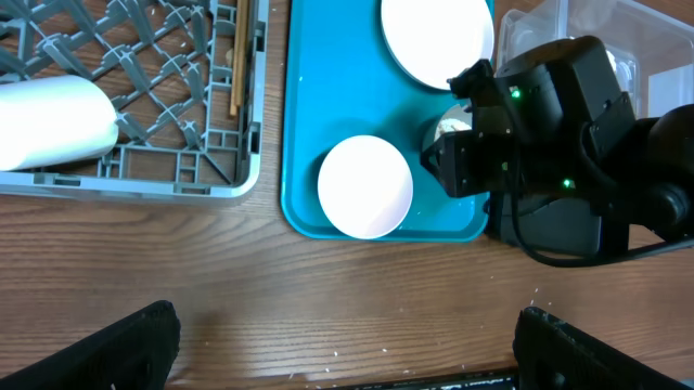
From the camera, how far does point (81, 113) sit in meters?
0.285

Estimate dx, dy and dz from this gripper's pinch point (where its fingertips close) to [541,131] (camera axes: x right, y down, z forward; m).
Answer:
(0.150, -0.083, 0.174)

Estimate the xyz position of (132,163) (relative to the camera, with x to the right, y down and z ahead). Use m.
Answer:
(-0.226, -0.034, 0.367)

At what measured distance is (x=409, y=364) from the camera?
1.559 feet

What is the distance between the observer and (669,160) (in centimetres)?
21.4

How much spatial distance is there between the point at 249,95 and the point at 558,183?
11.57 inches

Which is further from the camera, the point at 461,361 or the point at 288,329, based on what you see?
the point at 461,361

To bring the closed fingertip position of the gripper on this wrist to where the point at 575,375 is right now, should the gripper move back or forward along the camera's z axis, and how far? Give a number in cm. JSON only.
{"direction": "back", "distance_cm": 2.3}

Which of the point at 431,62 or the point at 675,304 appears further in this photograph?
the point at 675,304

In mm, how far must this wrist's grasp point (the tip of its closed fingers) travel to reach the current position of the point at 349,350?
388

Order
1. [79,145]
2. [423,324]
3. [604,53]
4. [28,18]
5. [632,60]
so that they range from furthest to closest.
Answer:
[632,60] > [423,324] > [28,18] > [79,145] > [604,53]

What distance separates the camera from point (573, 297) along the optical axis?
1.919ft

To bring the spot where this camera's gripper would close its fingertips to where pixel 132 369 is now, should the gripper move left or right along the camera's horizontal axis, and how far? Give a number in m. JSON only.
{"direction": "left", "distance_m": 0.047}

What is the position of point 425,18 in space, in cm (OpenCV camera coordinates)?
(11.0, -25.1, 49.7)

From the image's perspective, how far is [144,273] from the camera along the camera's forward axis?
373 mm

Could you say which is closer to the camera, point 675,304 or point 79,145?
point 79,145

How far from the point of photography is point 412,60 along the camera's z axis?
1.588 ft

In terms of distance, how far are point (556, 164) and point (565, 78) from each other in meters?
0.070

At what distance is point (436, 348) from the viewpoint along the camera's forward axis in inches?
19.34

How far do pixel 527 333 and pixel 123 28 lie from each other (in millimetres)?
457

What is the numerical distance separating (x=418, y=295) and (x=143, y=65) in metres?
0.435

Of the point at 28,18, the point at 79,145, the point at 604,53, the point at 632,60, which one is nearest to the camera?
the point at 604,53

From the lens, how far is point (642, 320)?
64.1cm

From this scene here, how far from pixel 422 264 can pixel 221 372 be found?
0.926 feet

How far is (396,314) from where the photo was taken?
47.2 cm

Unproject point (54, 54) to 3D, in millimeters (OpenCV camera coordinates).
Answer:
(-272, -131, 323)

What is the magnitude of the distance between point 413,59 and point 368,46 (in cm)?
6.6
